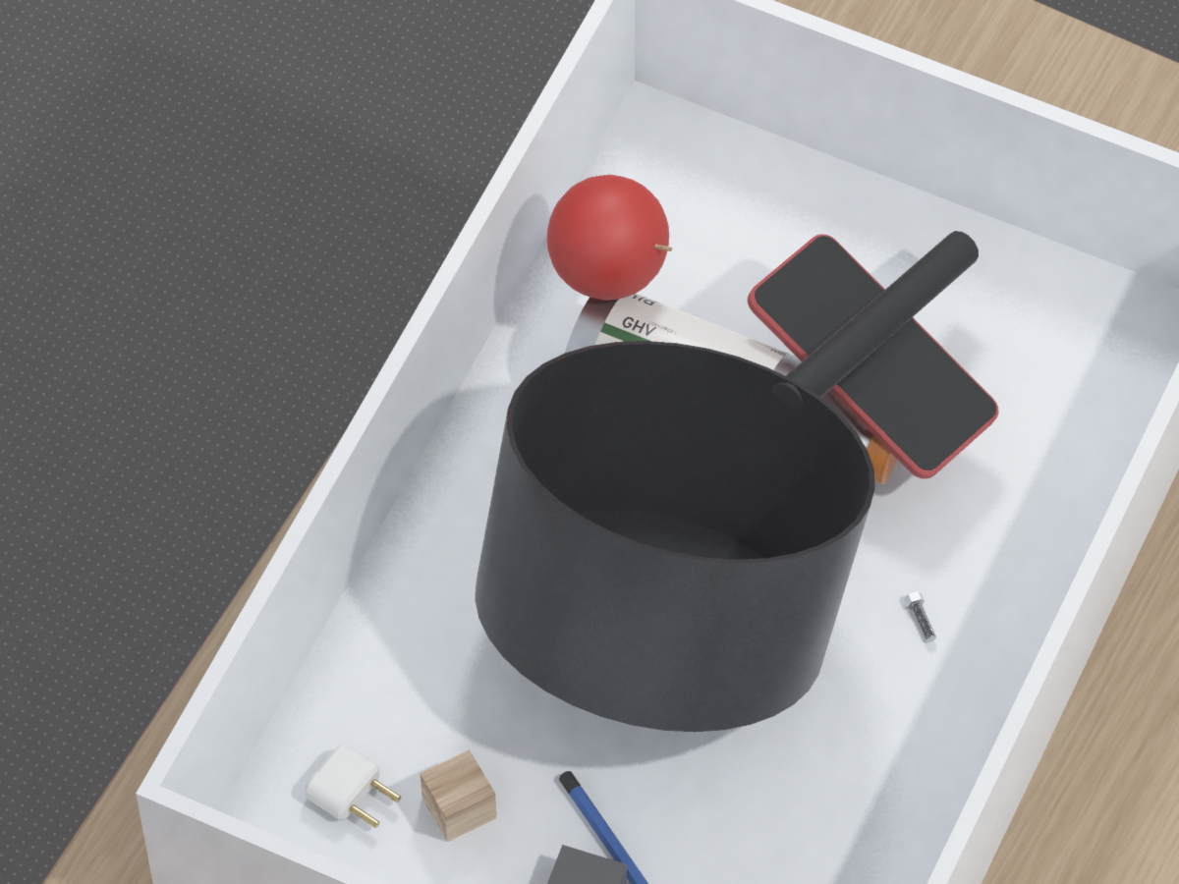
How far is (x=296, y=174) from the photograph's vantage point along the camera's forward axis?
398.5 cm

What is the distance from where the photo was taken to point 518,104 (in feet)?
13.183

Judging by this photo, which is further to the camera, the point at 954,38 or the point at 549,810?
the point at 954,38

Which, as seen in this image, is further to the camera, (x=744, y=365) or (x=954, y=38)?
(x=954, y=38)

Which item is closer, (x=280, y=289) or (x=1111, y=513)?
(x=1111, y=513)

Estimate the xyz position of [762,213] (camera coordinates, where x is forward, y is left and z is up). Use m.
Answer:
(2.869, -0.101, 0.133)

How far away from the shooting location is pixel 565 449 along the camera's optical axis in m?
2.711

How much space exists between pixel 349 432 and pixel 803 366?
253 mm

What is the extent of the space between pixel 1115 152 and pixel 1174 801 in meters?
0.368

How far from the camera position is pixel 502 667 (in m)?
2.717

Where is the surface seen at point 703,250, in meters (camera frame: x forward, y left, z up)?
(2.856, -0.066, 0.111)

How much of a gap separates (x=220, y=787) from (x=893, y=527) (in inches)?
16.05

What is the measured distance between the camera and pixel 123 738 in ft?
12.212

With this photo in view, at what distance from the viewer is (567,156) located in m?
2.840

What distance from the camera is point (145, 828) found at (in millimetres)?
2580

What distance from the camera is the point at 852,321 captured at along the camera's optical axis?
8.962 feet

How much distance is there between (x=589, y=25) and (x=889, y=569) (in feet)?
1.160

